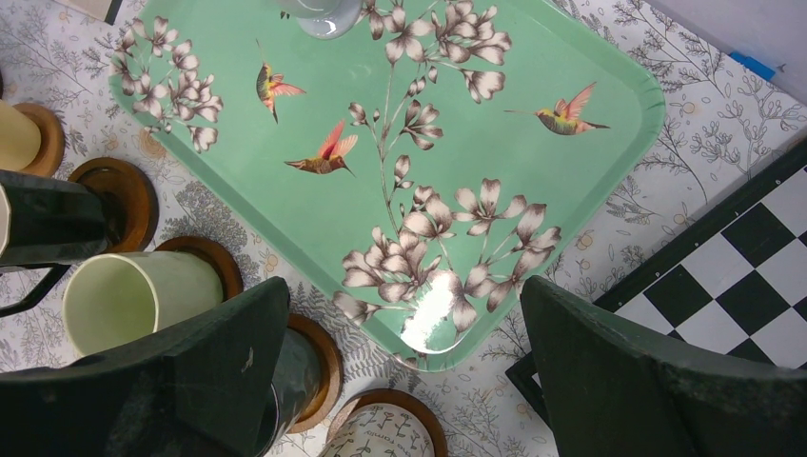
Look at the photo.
**Question:** My fingers vs the orange-brown coaster at 304,326: how far apart, left to right (cm)?
**Answer:** Probably 9.4 cm left.

**Question:** so is the green tray at 379,218 left of the tool tip or what
**Answer:** Yes.

**Question:** how far from the dark coaster at 108,175 are the gripper tips right now
[cm]
**Answer:** It measures 41.1 cm.

**Question:** Find the left/right offset of the checkerboard at 716,294 relative to the tips of the gripper. [cm]
**Answer:** About 23.1 cm right.

**Question:** Question for the scene: gripper goes 10 cm ahead in its facing direction — is the green tray at 379,218 still beyond it?
**Answer:** Yes.

**Question:** The checkerboard at 716,294: still ahead of the fingertips after they advance 4 cm in the direction they face?
**Answer:** Yes.

